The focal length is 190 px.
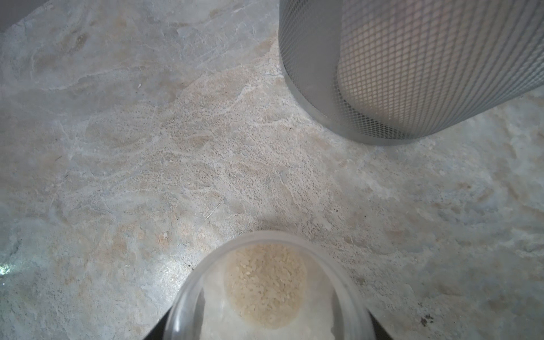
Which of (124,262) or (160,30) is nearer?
(124,262)

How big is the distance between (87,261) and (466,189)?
1.230 ft

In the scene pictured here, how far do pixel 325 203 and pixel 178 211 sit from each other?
145mm

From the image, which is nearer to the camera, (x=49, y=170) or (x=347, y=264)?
(x=347, y=264)

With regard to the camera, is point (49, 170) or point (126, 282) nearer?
point (126, 282)

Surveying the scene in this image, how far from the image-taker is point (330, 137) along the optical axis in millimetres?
199

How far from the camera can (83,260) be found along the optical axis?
0.601ft

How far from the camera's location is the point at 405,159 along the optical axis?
0.194m

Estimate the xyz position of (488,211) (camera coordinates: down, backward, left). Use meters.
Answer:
(0.027, -0.183, -0.217)

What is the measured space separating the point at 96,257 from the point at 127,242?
0.031 m

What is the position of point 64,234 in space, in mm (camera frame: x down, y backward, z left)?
(49, -189, 197)

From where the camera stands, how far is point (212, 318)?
84 millimetres

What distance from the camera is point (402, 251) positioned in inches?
6.99

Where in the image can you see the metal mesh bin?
(397, 74)

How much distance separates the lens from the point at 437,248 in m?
0.178

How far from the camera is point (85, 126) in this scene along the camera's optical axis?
0.210 metres

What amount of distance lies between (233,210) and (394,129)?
16.5 cm

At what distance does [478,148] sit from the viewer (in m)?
0.195
